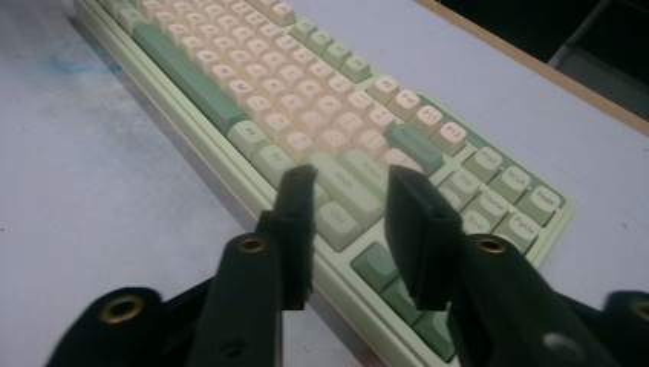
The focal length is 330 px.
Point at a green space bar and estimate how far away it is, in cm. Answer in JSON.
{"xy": [199, 87], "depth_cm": 20.2}
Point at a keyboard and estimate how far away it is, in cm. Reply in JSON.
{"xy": [276, 101], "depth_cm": 21.1}
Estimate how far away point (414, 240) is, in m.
0.085
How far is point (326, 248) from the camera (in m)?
0.159
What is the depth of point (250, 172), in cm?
17.9
